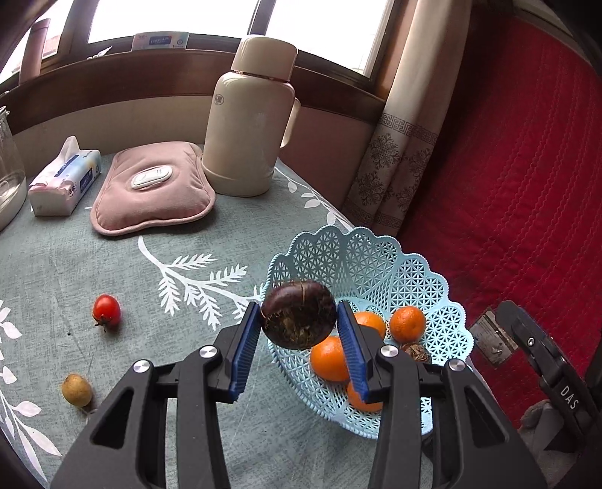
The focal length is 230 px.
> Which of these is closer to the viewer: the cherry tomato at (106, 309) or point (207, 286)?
The cherry tomato at (106, 309).
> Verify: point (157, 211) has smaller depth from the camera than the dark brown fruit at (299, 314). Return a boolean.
False
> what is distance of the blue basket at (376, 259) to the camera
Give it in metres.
0.266m.
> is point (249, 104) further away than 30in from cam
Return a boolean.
False
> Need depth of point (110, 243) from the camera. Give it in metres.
0.198m.
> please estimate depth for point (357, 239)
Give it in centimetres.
25.9cm.
